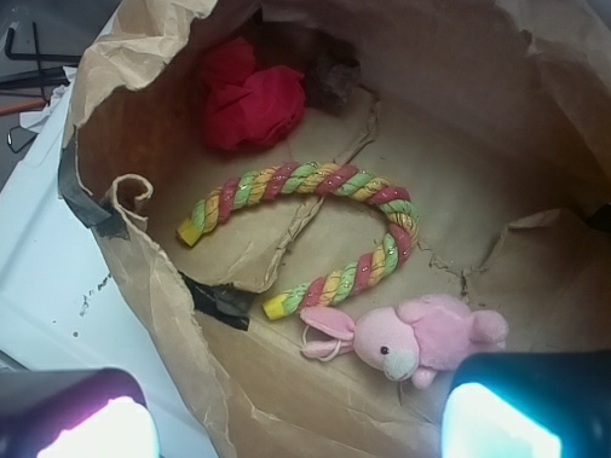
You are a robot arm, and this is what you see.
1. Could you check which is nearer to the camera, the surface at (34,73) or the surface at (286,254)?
the surface at (286,254)
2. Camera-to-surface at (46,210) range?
24.0cm
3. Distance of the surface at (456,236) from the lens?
25.5cm
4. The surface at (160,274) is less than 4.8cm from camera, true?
no
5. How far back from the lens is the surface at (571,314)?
24.2cm
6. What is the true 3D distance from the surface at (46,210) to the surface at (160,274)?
18.0cm
